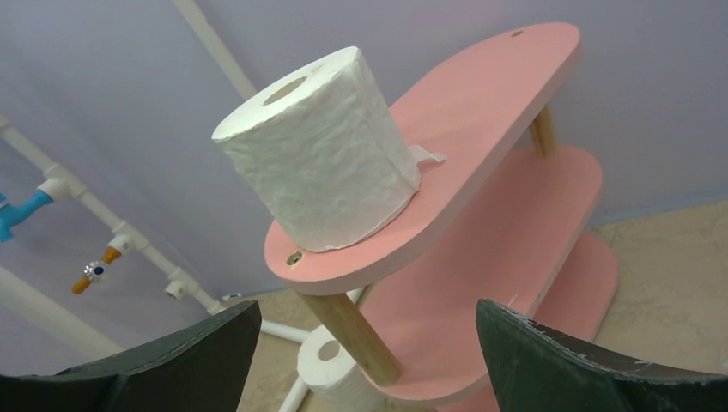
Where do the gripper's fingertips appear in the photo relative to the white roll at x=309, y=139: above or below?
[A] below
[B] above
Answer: [A]
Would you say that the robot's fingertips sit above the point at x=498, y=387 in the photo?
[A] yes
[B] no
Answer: [A]
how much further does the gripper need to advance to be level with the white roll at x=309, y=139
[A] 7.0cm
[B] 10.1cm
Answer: [B]
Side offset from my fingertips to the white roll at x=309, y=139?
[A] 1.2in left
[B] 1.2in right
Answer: [A]
